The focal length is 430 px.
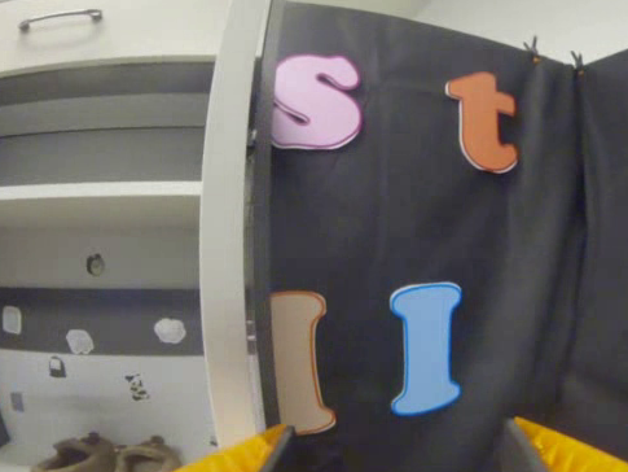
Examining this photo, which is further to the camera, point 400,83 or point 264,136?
point 400,83

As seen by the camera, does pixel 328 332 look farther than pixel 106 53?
Yes

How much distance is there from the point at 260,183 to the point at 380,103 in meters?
0.485

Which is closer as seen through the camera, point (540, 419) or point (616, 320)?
point (616, 320)

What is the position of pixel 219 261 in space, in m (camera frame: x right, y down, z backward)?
(-0.029, 0.009, -0.127)

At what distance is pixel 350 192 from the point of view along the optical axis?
717 millimetres

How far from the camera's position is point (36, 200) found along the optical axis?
345 mm

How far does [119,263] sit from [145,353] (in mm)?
156

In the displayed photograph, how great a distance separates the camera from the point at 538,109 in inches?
31.37

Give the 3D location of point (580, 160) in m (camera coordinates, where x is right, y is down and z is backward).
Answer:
(0.583, -0.203, -0.780)

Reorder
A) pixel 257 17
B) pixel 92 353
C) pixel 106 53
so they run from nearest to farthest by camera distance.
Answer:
pixel 257 17 → pixel 106 53 → pixel 92 353

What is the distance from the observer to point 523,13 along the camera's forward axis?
138.2 centimetres

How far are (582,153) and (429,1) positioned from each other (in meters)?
2.062

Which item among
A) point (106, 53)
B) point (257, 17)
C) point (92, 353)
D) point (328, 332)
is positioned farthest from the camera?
point (328, 332)

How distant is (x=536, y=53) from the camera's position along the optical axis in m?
0.879

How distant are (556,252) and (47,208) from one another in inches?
33.34

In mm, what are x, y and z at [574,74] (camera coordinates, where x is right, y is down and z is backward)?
(644, -491, -852)

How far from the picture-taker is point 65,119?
505mm

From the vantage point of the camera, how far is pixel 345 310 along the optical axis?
0.692 metres

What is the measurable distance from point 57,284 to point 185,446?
349 mm

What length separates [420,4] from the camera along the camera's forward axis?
225.1 centimetres

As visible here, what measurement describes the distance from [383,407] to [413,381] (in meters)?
0.077

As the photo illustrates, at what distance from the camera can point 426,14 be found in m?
2.251
